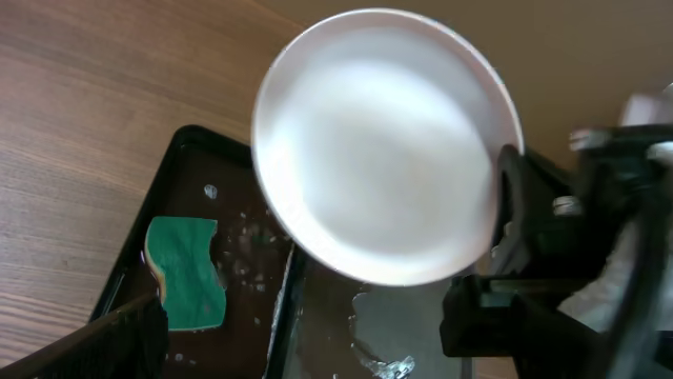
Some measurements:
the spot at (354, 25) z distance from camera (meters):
0.20
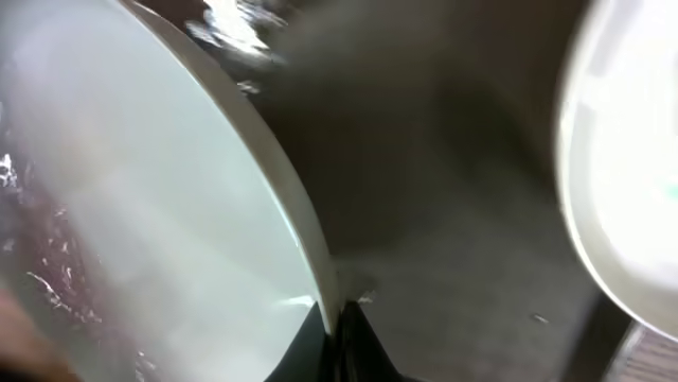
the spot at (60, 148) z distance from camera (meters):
0.12
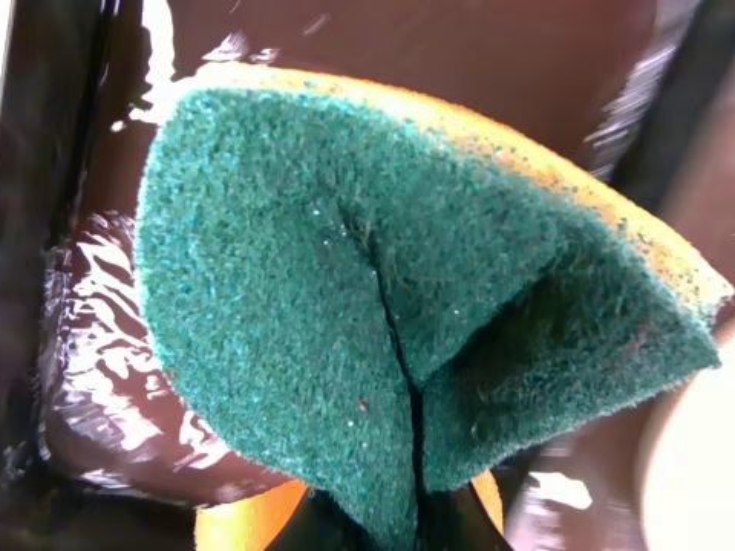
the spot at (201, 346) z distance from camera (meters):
0.07
